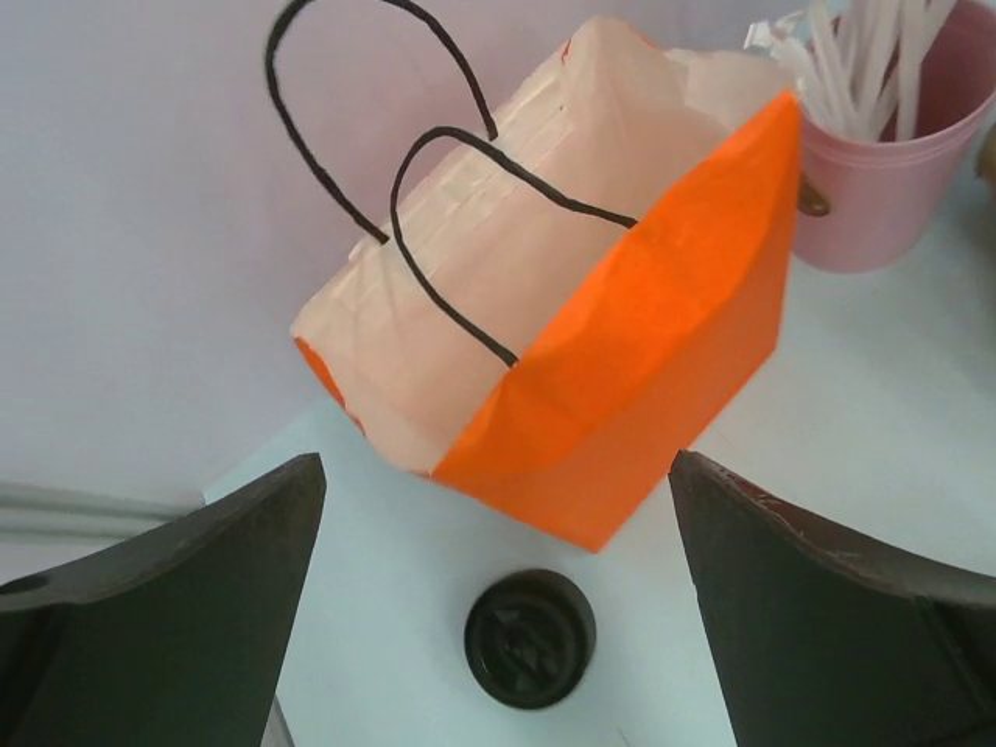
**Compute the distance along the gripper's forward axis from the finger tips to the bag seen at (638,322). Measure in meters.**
Looks like 0.101 meters.

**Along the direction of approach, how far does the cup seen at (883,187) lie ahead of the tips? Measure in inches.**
9.3 inches along the approach axis.

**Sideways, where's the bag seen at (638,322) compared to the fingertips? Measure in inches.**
2.4 inches to the right or so.

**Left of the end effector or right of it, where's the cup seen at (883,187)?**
Easy: right.

